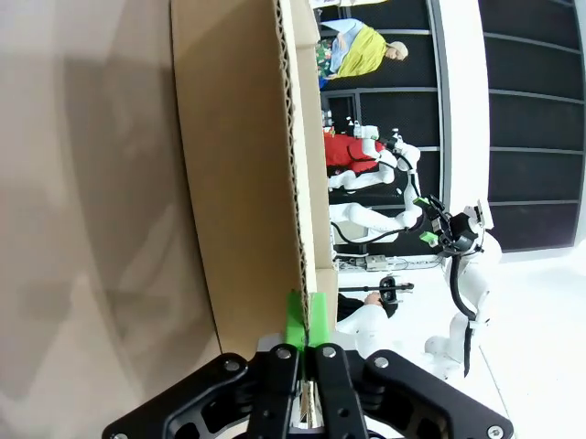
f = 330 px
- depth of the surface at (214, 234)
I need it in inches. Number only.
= 9.0
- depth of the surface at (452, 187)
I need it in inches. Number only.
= 173.2
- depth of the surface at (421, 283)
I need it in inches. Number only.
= 186.5
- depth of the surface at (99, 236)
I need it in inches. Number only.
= 5.9
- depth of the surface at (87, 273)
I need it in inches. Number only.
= 5.5
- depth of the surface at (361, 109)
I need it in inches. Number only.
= 173.7
